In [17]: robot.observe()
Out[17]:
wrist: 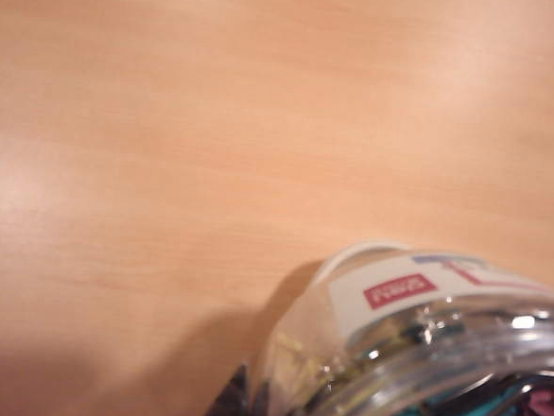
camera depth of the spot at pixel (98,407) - 220 millimeters
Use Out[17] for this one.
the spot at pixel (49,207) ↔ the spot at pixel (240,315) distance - 126 millimeters
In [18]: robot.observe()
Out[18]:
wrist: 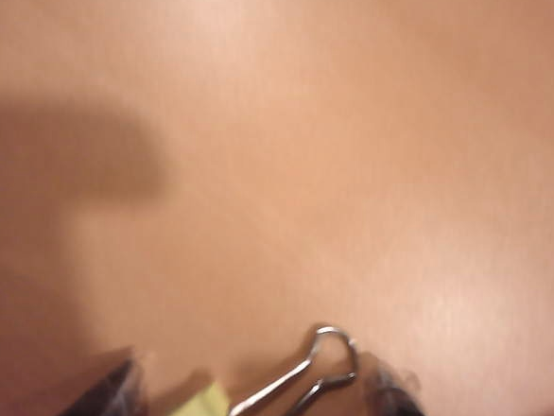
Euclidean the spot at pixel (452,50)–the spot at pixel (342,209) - 54 millimeters
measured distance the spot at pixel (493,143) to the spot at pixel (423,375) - 64 millimeters
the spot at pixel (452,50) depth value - 117 millimeters
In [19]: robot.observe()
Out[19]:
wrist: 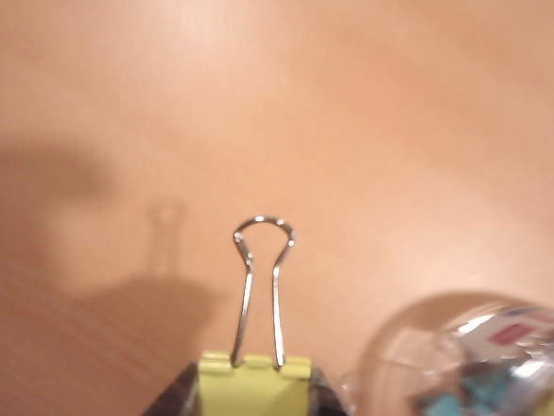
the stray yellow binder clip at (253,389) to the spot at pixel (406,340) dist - 108 millimeters
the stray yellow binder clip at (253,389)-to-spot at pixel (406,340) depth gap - 88 millimeters
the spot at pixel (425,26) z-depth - 183 millimeters
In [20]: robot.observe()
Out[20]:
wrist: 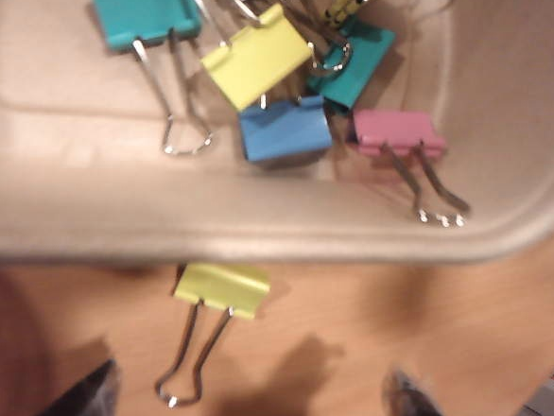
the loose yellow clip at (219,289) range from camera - 134 millimeters
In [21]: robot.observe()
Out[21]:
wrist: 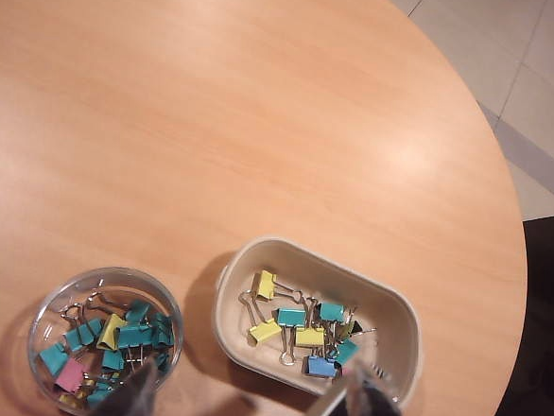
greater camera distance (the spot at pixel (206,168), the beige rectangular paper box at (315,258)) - the spot at pixel (206,168)
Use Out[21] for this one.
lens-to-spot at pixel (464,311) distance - 472 millimeters
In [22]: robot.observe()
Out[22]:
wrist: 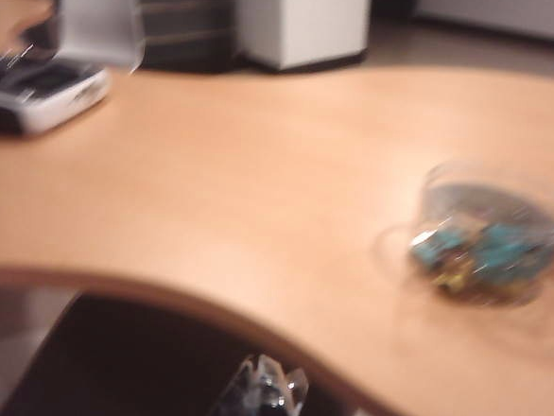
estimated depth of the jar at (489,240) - 278 millimeters
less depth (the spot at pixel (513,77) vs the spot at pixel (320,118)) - the spot at pixel (320,118)
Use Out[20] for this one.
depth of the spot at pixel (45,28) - 116 millimeters
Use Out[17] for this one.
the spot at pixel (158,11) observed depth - 308 millimeters
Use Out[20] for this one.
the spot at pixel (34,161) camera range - 117 millimeters
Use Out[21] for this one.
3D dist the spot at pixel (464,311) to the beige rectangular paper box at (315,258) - 206 millimeters
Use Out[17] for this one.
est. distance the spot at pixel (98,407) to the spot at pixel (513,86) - 339 millimeters
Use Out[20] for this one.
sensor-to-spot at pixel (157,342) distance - 135 millimeters
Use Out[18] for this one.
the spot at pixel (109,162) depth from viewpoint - 110 millimeters
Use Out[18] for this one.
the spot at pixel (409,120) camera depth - 114 millimeters
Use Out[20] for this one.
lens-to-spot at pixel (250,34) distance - 113 millimeters
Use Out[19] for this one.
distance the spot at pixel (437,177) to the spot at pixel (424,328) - 65 millimeters
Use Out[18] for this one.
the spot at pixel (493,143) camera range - 114 millimeters
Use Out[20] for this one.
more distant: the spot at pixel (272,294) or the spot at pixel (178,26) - the spot at pixel (272,294)
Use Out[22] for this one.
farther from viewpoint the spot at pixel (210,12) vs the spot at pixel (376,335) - the spot at pixel (210,12)
